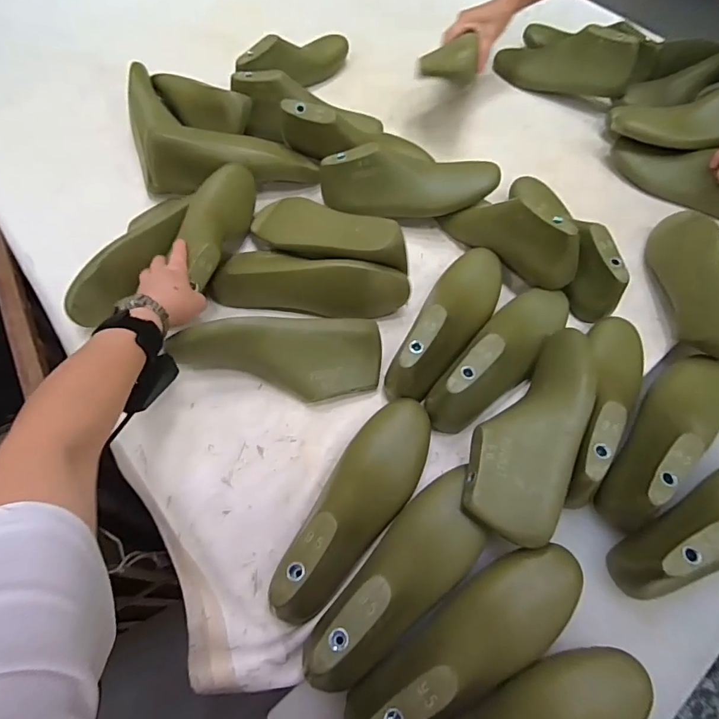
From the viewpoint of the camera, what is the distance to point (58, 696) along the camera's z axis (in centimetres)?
17.4

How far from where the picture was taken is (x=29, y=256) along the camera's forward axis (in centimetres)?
63.6

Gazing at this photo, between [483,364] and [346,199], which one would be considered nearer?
[483,364]

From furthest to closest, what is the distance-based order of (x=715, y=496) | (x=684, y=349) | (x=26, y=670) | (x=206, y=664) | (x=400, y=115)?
(x=400, y=115), (x=684, y=349), (x=715, y=496), (x=206, y=664), (x=26, y=670)

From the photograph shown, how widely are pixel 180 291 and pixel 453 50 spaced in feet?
1.914

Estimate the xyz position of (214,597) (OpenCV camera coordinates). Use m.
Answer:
(-0.154, 0.253, 0.463)

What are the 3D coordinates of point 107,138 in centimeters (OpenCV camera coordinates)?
(-43.2, -37.7, 77.1)

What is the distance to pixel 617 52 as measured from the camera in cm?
79.0

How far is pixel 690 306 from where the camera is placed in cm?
59.9

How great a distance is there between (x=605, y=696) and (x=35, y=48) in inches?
53.60

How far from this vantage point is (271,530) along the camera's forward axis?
0.484 m

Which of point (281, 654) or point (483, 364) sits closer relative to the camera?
point (281, 654)

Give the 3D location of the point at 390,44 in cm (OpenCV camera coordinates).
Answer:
(6.3, -65.8, 96.0)

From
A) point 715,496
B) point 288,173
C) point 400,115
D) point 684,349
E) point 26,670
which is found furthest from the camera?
point 400,115

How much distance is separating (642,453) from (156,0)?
1.347 m

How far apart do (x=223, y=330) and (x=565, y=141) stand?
0.720m

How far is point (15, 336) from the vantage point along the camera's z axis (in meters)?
0.609

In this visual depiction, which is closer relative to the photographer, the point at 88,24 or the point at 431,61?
the point at 431,61

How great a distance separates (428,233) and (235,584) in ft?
1.816

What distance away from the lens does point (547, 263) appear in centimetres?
59.9

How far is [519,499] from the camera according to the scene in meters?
0.440

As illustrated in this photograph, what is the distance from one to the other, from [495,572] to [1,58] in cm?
120.9

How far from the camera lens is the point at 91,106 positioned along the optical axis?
2.668 feet
